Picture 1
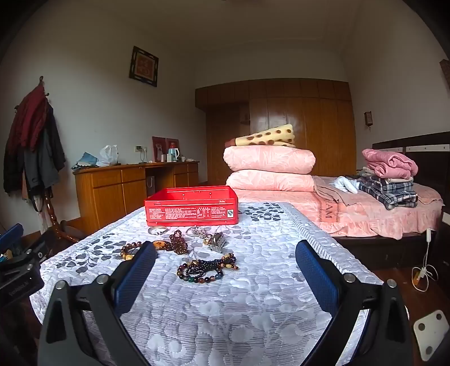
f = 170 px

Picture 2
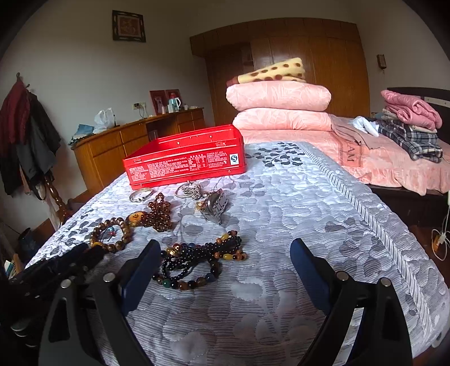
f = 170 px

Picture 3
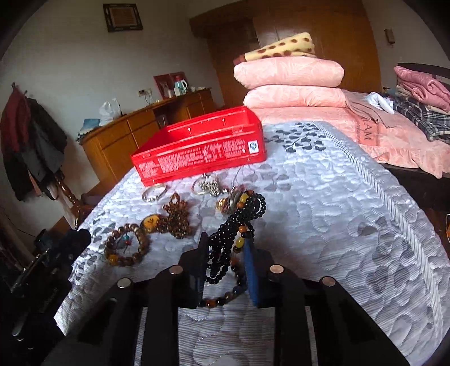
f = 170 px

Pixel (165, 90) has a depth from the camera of 2.4 metres.
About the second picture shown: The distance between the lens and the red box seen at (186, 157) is 0.3 metres.
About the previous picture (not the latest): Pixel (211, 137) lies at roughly 0.5 metres from the camera.
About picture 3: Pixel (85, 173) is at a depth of 1.5 metres.
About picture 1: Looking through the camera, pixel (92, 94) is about 1.5 metres away.
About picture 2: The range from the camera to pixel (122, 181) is 0.4 metres.
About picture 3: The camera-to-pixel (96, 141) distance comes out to 1.2 metres.
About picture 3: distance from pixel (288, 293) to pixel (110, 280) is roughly 0.2 metres
